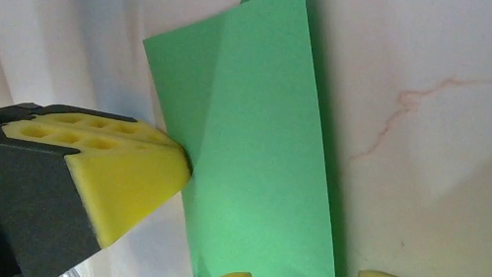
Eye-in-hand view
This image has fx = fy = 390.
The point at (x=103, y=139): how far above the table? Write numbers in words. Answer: Twenty-six millimetres
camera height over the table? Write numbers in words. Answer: Sixty-two millimetres
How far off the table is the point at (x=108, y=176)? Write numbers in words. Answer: Thirty-two millimetres
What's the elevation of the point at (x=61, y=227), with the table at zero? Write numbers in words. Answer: Forty-eight millimetres
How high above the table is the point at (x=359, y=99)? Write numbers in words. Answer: Zero millimetres
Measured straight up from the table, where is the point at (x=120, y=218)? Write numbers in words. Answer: Thirty-one millimetres
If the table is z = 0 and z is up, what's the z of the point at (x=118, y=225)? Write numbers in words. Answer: Thirty-three millimetres
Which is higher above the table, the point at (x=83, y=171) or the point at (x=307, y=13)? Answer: The point at (x=83, y=171)
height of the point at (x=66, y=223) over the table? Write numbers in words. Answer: Forty-six millimetres
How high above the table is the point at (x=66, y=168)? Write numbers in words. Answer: Forty-two millimetres
